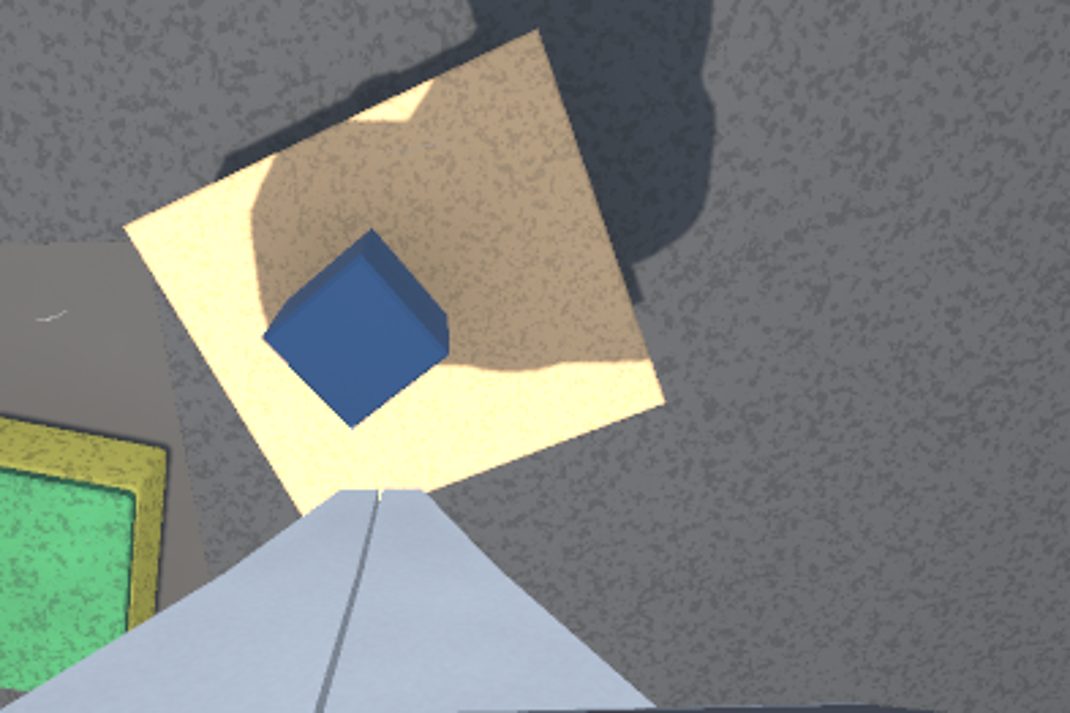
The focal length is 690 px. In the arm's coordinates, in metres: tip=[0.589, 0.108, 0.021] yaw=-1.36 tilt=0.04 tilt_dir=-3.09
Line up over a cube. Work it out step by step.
Cube: at (360, 330)
Spot straight below the gripper: (397, 380)
Error right in the image: about -0.008 m
Error up in the image: about 0.012 m
Image right, in the arm's axes = (cos(yaw), sin(yaw)) = (cos(-1.36), sin(-1.36)) = (0.209, -0.978)
Image up, in the arm's axes = (-sin(yaw), cos(yaw)) = (0.978, 0.209)
Move = error right * image right + error up * image up = -0.008 * (0.209, -0.978) + 0.012 * (0.978, 0.209) = (0.010, 0.010) m
Target = tip + move = (0.589, 0.108) + (0.010, 0.010) = (0.599, 0.118) m
Length of the move = sqrt(0.010^2 + 0.010^2) = 0.014 m
Lined up before moving (within 0.02 m)? 0.014 < 0.02, so yes
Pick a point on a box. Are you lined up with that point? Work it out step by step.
Box: at (469, 240)
Spot straight below the gripper: (397, 380)
Error right in the image: about 0.018 m
Error up in the image: about 0.025 m
Image right, in the arm's axes = (cos(yaw), sin(yaw)) = (cos(-1.36), sin(-1.36)) = (0.209, -0.978)
Image up, in the arm's axes = (-sin(yaw), cos(yaw)) = (0.978, 0.209)
Move = error right * image right + error up * image up = 0.018 * (0.209, -0.978) + 0.025 * (0.978, 0.209) = (0.028, -0.012) m
Target = tip + move = (0.589, 0.108) + (0.028, -0.012) = (0.617, 0.096) m
Length of the move = sqrt(0.028^2 + (-0.012)^2) = 0.030 m
Lined up (within 0.02 m)? 0.030 >= 0.02, so no
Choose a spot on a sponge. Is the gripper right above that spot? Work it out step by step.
Sponge: at (44, 548)
Spot straight below the gripper: (397, 380)
Error right in the image: about -0.140 m
Error up in the image: about -0.096 m
Image right, in the arm's axes = (cos(yaw), sin(yaw)) = (cos(-1.36), sin(-1.36)) = (0.209, -0.978)
Image up, in the arm's axes = (-sin(yaw), cos(yaw)) = (0.978, 0.209)
Move = error right * image right + error up * image up = -0.140 * (0.209, -0.978) + (-0.096) * (0.978, 0.209) = (-0.123, 0.117) m
Target = tip + move = (0.589, 0.108) + (-0.123, 0.117) = (0.466, 0.225) m
Length of the move = sqrt((-0.123)^2 + 0.117^2) = 0.170 m
Lined up (within 0.02 m)? 0.170 >= 0.02, so no
